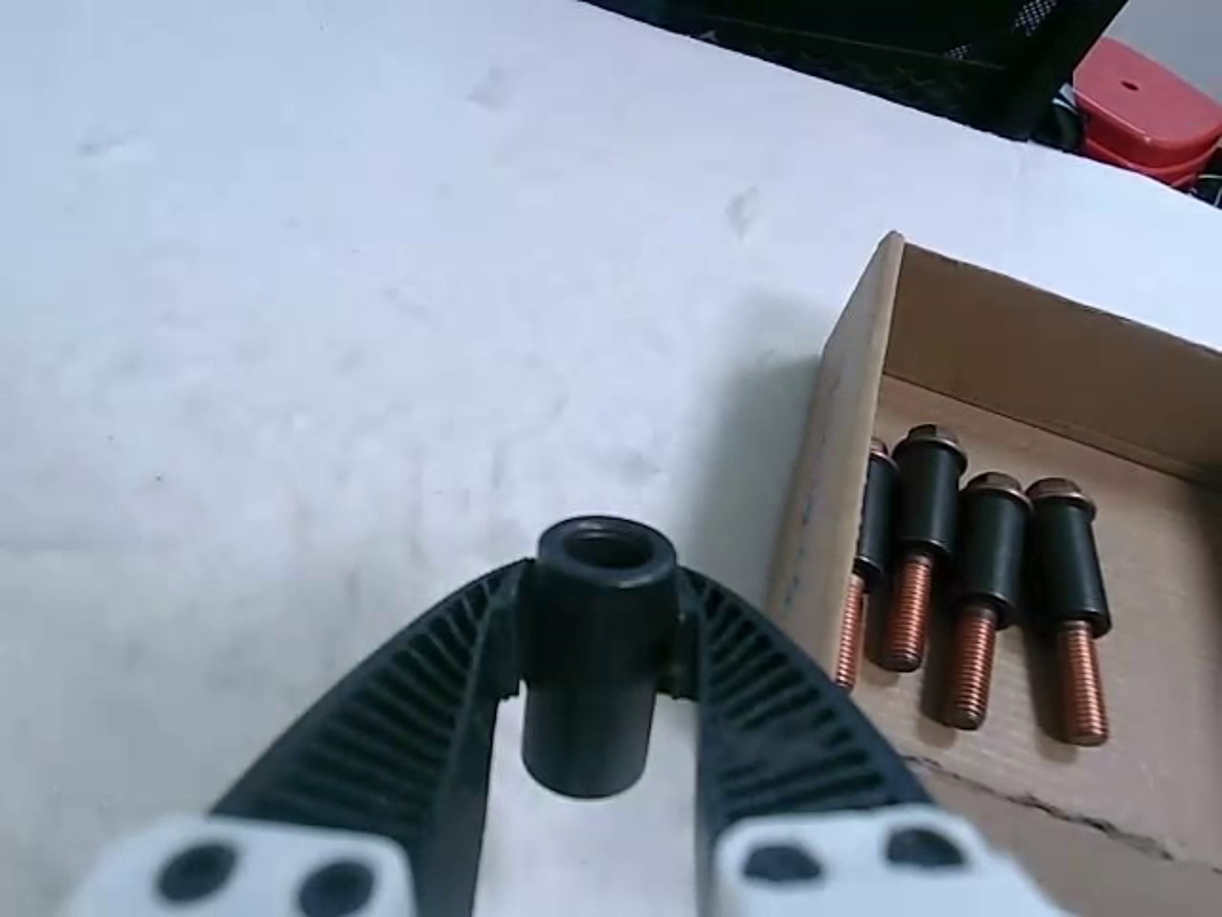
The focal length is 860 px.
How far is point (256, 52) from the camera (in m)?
0.338
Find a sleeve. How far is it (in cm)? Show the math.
Pixel: (596, 660)
Endpoints: (594, 798), (607, 516)
Apparent span = sqrt((607 - 594)**2 + (798 - 516)**2) = 282 px
True span ~ 4.3 cm
Depth = focal length * true span / apparent span = 860 * 4.3 / 282 = 13.1 cm
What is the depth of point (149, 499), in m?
0.208
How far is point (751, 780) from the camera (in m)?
0.086
